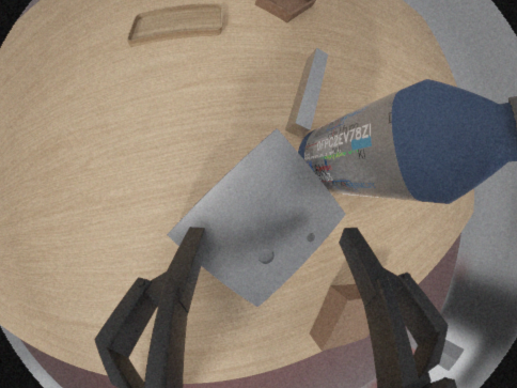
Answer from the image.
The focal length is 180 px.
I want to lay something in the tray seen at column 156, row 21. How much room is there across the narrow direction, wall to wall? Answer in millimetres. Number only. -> 51
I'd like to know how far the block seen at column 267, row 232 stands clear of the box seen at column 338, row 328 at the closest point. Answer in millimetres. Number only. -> 87
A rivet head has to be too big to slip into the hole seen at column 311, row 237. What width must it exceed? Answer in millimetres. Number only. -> 7
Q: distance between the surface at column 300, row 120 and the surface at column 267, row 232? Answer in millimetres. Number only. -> 97
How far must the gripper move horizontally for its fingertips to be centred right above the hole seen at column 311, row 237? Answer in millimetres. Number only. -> 37
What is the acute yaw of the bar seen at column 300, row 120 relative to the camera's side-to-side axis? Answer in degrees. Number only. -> 72
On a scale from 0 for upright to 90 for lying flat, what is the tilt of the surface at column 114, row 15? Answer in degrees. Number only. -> 90
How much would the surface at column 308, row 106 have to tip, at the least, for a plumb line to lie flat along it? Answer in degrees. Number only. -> 90
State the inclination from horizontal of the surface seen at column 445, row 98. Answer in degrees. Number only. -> 60
